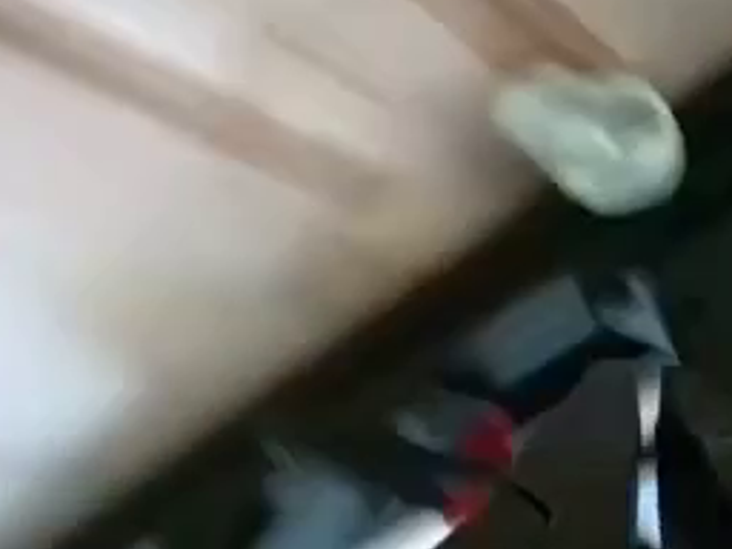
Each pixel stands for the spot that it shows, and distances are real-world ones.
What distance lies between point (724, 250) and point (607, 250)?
22 millimetres

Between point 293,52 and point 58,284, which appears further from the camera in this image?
point 58,284

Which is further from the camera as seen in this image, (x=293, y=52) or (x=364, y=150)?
(x=364, y=150)

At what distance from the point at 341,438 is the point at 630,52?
0.330ft

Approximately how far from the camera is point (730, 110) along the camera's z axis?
0.152 metres

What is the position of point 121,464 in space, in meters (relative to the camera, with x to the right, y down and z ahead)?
(-0.056, 0.045, 0.240)

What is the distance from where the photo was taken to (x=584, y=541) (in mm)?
64

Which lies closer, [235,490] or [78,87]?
[78,87]

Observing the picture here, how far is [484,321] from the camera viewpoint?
0.180 metres

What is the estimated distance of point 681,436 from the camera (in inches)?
3.29

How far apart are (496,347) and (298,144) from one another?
0.059 meters

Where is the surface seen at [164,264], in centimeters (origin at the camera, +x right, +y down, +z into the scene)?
(-3.4, -0.2, 17.7)

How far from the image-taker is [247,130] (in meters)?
0.150

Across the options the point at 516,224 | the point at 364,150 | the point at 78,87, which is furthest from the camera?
the point at 516,224

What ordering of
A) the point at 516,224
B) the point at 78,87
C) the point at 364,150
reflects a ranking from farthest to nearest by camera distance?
the point at 516,224 > the point at 364,150 > the point at 78,87

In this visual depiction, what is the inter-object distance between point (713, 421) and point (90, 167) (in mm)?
105

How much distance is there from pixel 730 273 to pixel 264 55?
0.270ft

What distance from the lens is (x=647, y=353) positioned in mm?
184

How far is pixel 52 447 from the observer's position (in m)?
0.226

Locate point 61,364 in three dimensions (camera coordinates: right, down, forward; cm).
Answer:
(-5.7, 1.7, 19.8)

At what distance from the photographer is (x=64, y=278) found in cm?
17.5

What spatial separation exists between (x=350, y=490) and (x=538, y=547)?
0.145m

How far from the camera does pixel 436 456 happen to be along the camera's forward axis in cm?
20.0
